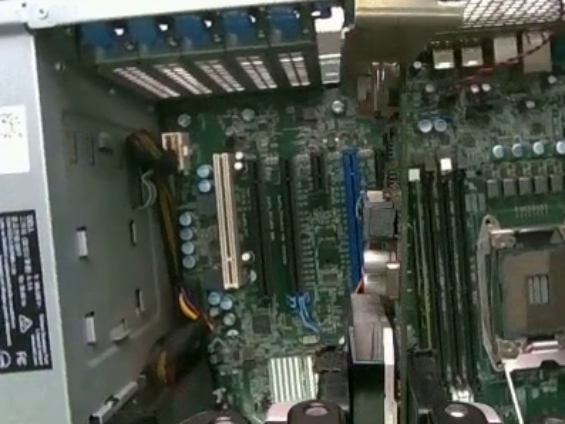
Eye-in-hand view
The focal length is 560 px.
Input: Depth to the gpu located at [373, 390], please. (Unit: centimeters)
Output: That's 13.7 centimeters.
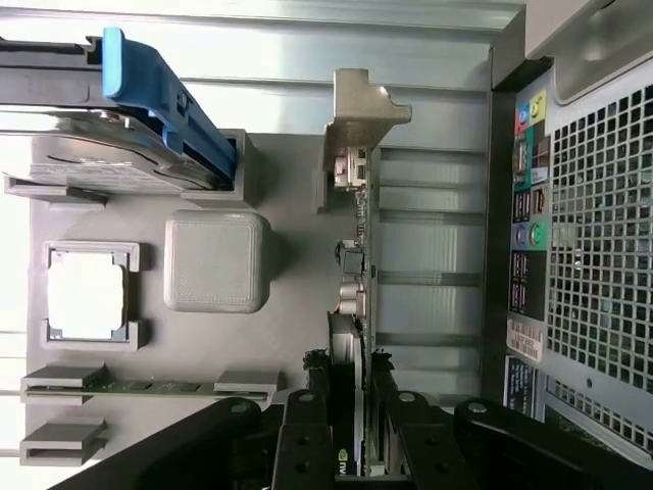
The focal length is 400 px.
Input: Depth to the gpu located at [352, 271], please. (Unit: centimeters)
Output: That's 15.8 centimeters.
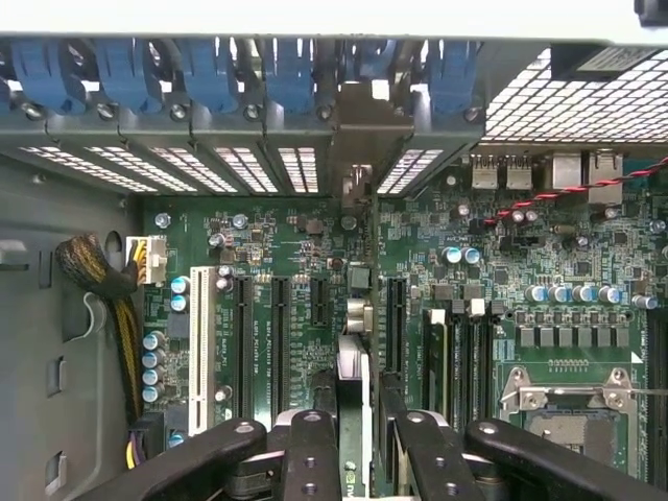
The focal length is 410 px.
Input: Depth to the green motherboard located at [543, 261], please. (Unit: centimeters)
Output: That's 22.4 centimeters.
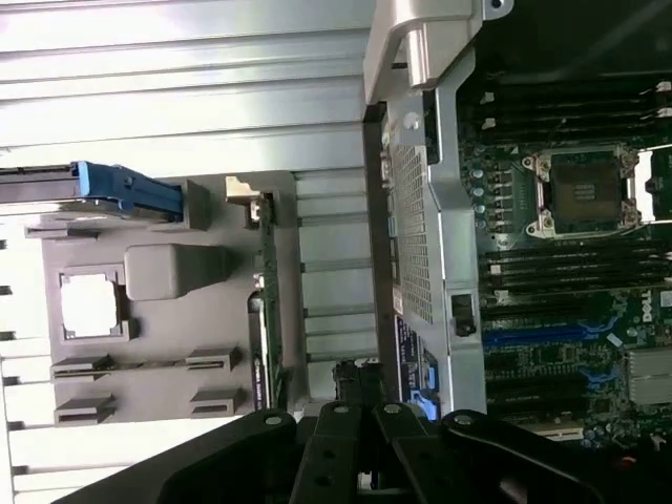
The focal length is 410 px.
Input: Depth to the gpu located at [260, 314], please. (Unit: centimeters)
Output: That's 27.9 centimeters.
